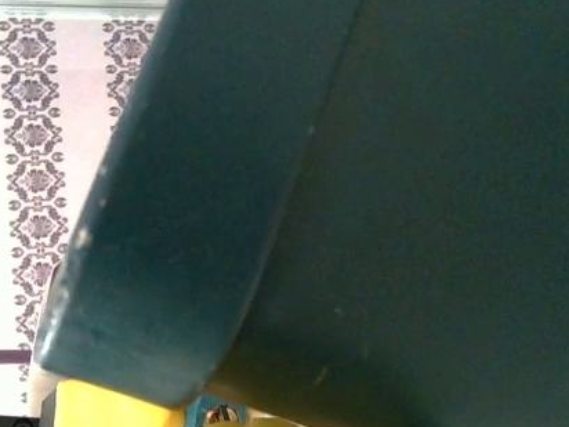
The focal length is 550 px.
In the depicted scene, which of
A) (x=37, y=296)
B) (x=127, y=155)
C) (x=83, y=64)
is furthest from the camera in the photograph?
(x=83, y=64)

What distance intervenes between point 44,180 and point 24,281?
0.132 m

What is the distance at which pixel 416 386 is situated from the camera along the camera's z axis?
0.064 metres

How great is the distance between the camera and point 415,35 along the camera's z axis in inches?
2.29

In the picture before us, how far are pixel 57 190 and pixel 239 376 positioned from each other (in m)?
0.687

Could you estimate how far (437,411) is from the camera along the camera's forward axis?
0.217ft

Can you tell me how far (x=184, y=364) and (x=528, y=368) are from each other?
0.040 meters

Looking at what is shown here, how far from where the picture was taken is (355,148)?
59 millimetres

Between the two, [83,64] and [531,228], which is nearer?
[531,228]

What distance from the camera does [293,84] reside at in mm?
55

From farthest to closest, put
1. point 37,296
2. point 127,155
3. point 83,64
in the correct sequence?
point 83,64
point 37,296
point 127,155

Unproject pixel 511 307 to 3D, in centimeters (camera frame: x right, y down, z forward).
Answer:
(2.6, 1.1, 6.3)

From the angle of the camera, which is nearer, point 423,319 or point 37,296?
point 423,319

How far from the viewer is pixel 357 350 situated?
6.2 cm

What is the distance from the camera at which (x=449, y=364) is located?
63 millimetres

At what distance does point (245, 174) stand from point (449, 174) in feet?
0.073

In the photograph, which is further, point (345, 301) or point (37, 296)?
point (37, 296)

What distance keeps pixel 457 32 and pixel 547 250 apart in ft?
0.086

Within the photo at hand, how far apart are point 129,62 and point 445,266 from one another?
0.750 meters

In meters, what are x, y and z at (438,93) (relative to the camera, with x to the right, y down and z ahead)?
(0.016, -0.013, 0.059)

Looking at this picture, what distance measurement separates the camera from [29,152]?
68.3 centimetres

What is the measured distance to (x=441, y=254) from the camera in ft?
0.200

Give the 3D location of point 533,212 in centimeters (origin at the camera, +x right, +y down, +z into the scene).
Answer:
(2.8, 0.0, 6.2)
